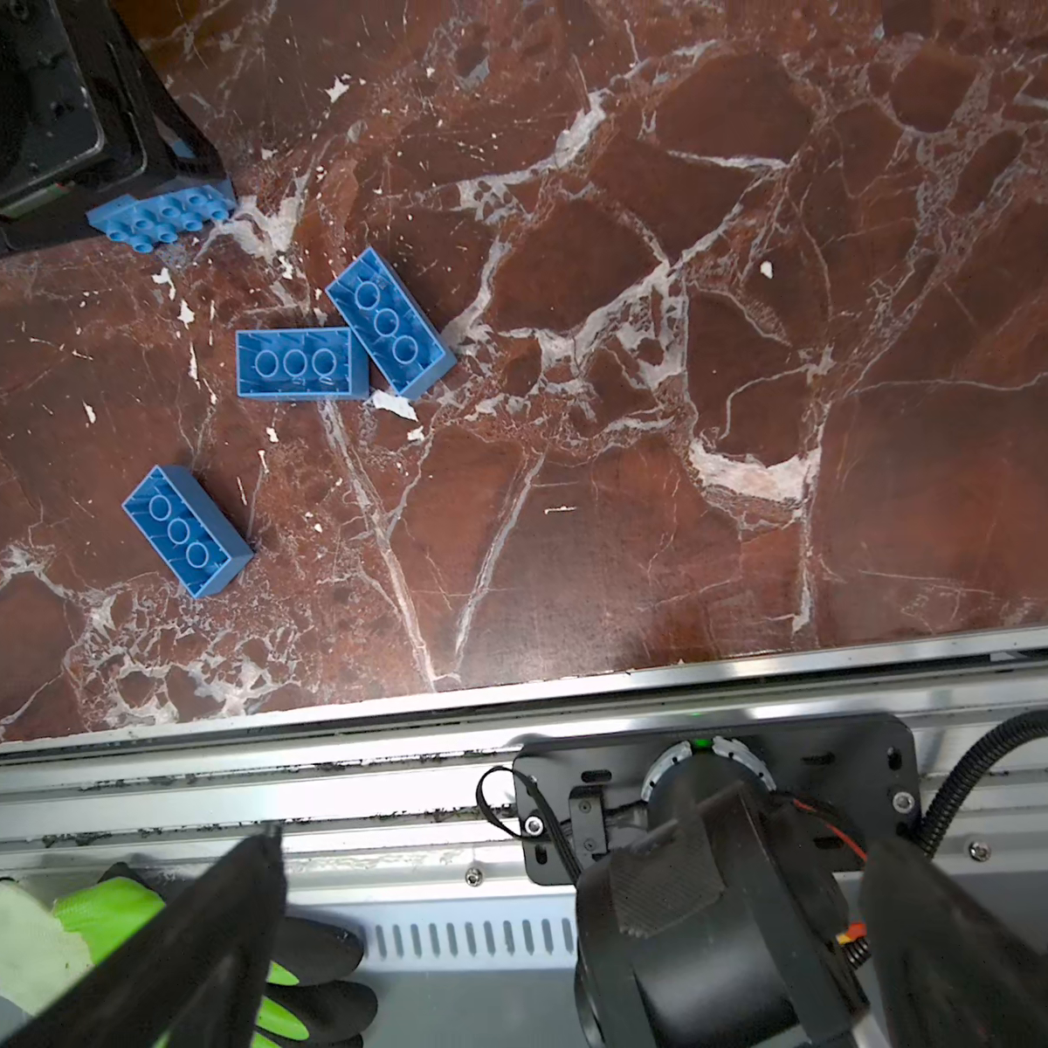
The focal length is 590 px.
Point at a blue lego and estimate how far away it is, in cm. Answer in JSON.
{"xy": [169, 507], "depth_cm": 32.1}
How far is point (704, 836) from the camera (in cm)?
19.0
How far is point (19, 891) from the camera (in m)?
0.351
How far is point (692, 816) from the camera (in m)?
0.201
